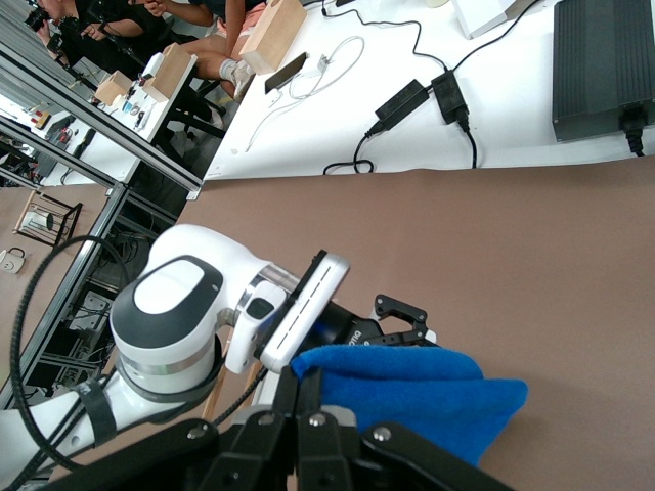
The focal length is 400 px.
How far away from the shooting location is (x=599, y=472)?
41.7cm

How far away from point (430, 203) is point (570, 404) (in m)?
0.372

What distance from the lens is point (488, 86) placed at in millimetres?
739

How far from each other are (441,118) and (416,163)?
0.106 m

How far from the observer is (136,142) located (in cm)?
110.9

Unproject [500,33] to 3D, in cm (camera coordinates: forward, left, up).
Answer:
(77.7, -33.8, 42.4)

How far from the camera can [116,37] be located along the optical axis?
7.452 ft

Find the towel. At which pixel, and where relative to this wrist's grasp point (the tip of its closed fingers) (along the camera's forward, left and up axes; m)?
(429, 398), offset (0.016, -0.056, -0.009)

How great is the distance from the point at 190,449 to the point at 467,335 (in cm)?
51.8

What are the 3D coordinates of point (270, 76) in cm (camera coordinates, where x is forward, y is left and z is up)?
(129.9, 19.6, 56.3)

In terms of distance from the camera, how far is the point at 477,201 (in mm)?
645

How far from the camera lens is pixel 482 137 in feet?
2.286

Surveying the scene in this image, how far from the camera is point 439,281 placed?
622mm

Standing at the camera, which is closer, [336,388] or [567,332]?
[336,388]

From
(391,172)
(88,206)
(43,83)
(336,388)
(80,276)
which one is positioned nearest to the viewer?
(336,388)

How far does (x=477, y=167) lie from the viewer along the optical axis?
676 mm

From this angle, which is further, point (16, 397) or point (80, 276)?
point (80, 276)

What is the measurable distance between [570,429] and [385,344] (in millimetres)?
289
